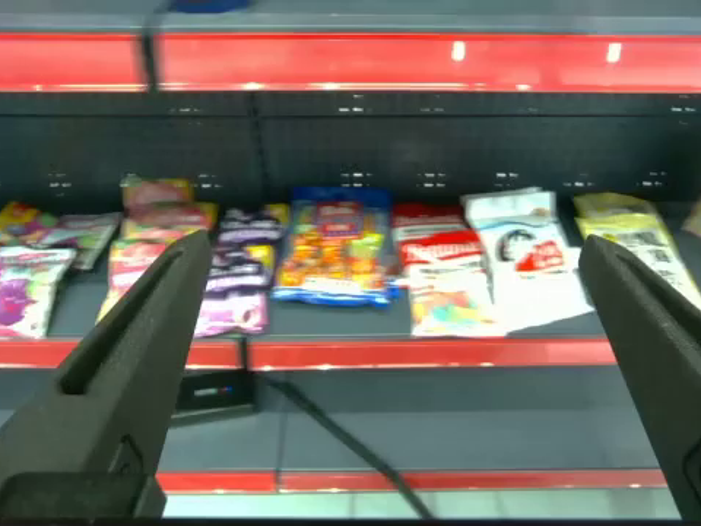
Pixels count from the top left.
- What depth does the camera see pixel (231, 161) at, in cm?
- 79.5 cm
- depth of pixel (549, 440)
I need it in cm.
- 95.7 cm
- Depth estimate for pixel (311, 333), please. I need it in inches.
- 26.0 in
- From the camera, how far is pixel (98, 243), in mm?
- 775 mm
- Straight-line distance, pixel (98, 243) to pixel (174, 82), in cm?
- 50.0 cm
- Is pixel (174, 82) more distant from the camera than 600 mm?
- no
